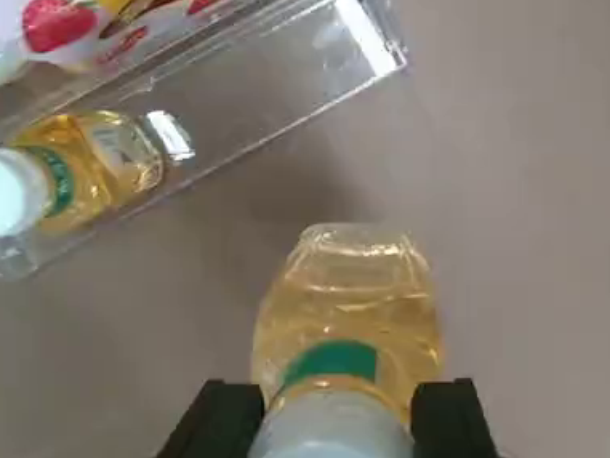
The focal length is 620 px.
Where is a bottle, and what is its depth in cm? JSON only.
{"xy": [71, 168], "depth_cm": 32.4}
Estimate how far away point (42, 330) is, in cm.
45.3
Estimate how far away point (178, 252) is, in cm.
44.9
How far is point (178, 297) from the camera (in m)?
0.455
